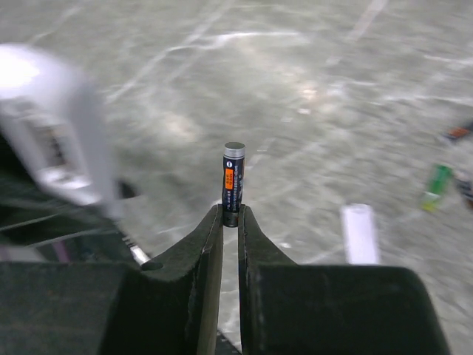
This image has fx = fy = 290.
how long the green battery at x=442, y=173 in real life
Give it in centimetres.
4.2 centimetres.
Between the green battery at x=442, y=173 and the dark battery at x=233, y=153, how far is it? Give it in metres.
0.225 metres.
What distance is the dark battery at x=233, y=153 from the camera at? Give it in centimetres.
12.7 centimetres.
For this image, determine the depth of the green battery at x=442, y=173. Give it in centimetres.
25.8 centimetres.
